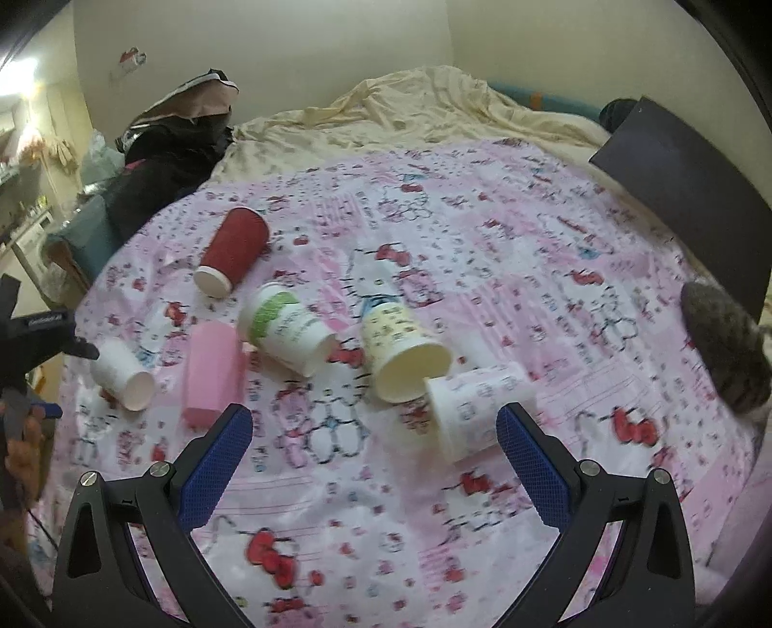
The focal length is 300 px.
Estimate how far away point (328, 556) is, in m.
0.168
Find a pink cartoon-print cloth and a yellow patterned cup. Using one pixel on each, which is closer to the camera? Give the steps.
Pink cartoon-print cloth: pixel (341, 520), depth: about 19.4 cm
Yellow patterned cup: pixel (403, 354), depth: about 22.4 cm
Depths: 19.4 < 22.4
Closer to the camera: pink cartoon-print cloth
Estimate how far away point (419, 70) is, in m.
1.079
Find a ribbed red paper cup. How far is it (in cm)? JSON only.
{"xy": [240, 240], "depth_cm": 39.4}
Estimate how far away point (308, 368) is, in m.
0.272
